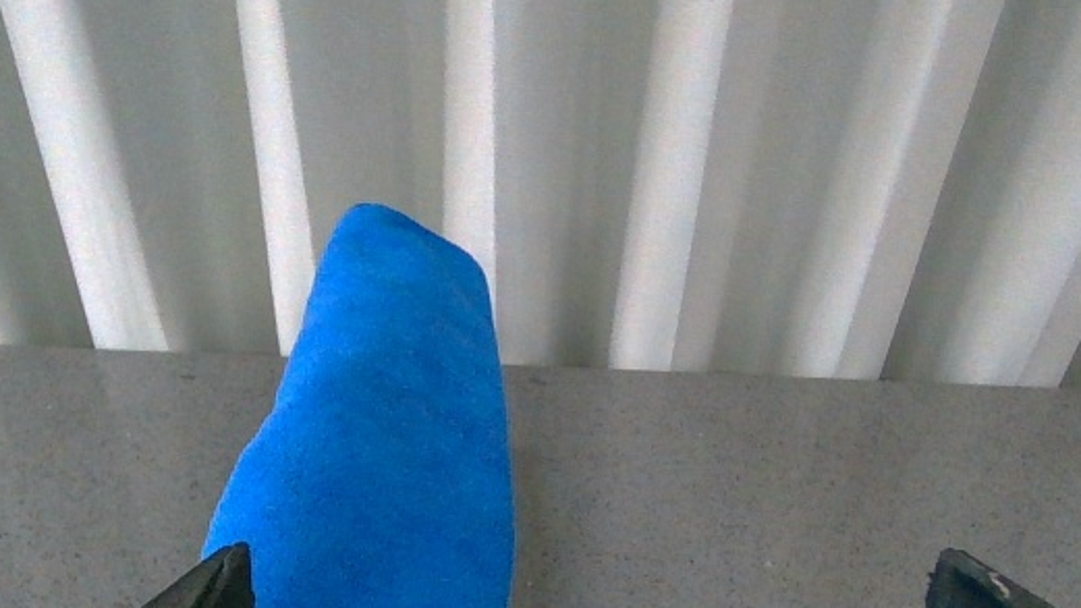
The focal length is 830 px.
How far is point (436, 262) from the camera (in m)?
0.480
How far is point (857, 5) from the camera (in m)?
0.577
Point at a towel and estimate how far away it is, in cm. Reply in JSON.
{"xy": [386, 499], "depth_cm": 31.3}
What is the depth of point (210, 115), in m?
0.629
